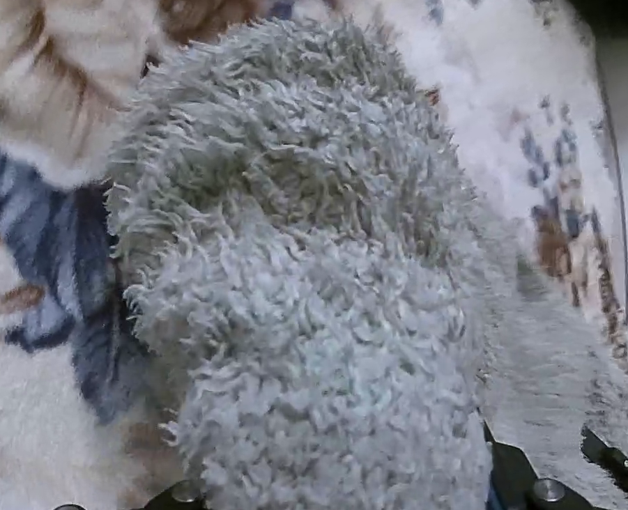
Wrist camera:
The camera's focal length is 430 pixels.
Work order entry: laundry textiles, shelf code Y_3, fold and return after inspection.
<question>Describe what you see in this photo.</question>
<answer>A fluffy, pale grey item with shaggy pile fills the middle of the view. It lies over a soft, cream-coloured fabric printed with a pattern in blue and brown. Dark gripper parts show along the bottom edge.</answer>
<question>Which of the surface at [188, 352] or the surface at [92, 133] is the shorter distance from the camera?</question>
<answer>Going with the surface at [188, 352].</answer>
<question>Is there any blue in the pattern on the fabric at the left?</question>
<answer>Yes, there is.</answer>
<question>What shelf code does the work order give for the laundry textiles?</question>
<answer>The work order gives the shelf code Y_3.</answer>
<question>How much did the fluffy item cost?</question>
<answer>The photo doesn't show what the fluffy item cost, so I can't tell.</answer>
